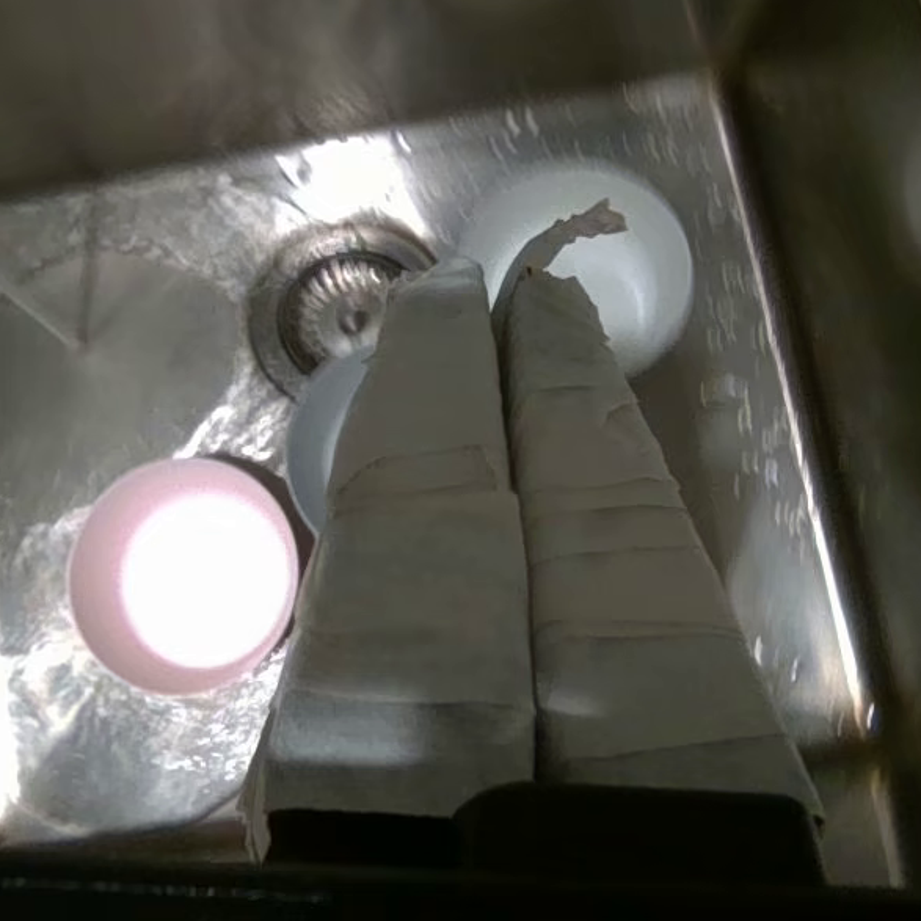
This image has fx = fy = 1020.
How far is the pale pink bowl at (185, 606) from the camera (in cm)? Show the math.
True size ≈ 12.6 cm
Edge pixels: (185, 458), (185, 697)
Size in pixels = 697 - 458 = 239 px
Distance = focal length * true size / size in pixels = 1020 * 12.6 / 239 = 53.8 cm
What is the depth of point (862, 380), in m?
0.471
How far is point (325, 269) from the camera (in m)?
0.597
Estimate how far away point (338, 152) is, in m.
0.608
